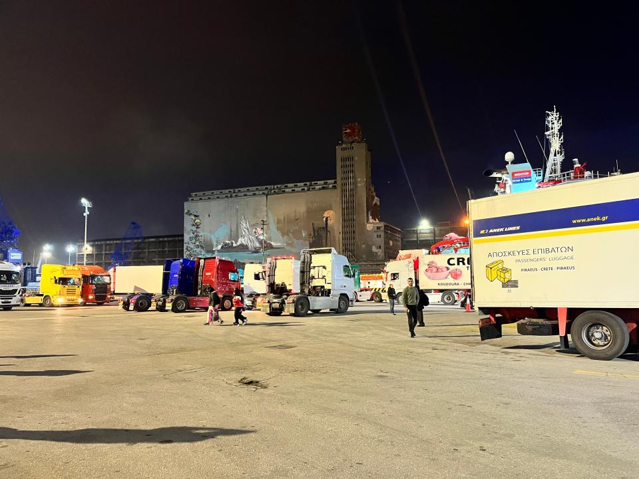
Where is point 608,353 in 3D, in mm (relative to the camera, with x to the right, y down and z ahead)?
(6026, 2384, 8922)

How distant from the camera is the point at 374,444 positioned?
4219 millimetres

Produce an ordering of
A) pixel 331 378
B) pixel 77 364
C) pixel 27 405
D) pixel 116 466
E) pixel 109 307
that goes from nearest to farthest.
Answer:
1. pixel 116 466
2. pixel 27 405
3. pixel 331 378
4. pixel 77 364
5. pixel 109 307

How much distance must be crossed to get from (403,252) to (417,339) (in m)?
27.9

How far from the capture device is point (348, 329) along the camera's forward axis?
15.7 metres

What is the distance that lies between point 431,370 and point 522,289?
3896mm

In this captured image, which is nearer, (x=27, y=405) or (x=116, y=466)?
(x=116, y=466)

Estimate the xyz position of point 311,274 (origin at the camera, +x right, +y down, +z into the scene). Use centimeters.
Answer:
(-48, 203, 2480)

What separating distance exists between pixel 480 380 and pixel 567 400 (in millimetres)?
1456

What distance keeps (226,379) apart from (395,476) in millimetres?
4407

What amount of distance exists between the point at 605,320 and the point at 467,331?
19.4 feet

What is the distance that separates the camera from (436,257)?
115 feet

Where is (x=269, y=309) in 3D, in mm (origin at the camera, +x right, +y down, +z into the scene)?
(-2654, 3673, 22562)

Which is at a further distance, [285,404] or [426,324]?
[426,324]

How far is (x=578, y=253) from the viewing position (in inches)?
374

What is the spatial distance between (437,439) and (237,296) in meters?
14.0

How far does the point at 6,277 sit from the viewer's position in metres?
31.3

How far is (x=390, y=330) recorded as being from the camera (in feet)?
51.0

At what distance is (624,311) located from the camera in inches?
360

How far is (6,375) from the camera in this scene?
301 inches

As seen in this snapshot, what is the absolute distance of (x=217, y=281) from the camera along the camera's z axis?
27547mm

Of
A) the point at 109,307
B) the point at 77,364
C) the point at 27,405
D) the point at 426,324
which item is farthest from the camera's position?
the point at 109,307

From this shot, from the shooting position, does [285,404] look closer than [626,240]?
Yes
